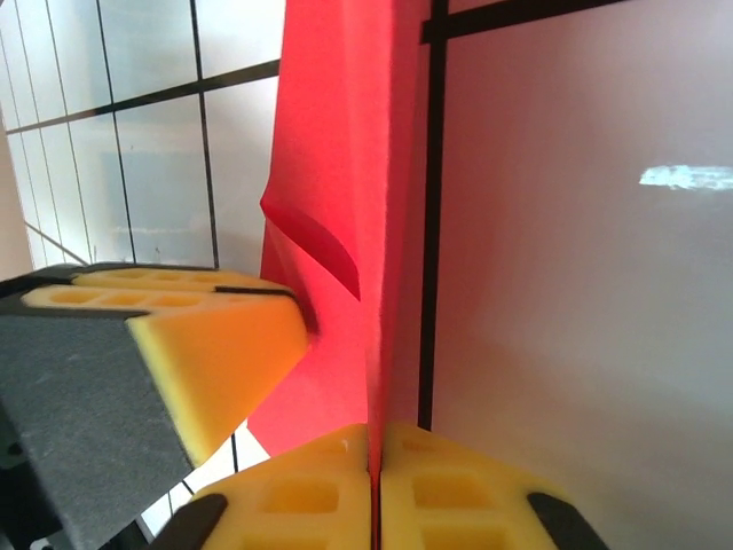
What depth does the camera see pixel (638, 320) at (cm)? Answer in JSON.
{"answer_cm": 6.7}
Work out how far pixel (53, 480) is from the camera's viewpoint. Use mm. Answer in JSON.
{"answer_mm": 94}
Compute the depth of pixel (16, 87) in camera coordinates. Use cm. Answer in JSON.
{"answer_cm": 39.7}
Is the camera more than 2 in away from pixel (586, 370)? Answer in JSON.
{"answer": true}
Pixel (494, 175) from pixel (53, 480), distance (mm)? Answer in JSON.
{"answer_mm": 108}
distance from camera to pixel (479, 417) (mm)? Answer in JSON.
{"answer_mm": 92}
